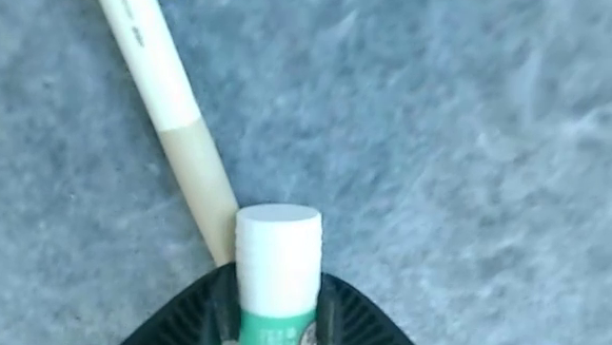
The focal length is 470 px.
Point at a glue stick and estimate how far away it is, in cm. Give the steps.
Pixel: (277, 311)
Opposite edges: (241, 326), (315, 326)
Apparent span = 315 - 241 = 74 px
Physical span: about 1.9 cm
Distance from the camera = focal length * physical span / apparent span = 470 * 1.9 / 74 = 12.1 cm
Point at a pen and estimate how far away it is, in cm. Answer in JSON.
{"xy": [150, 59], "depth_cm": 11.5}
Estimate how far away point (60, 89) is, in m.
0.128
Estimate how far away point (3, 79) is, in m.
0.128
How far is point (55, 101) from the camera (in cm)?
13.0
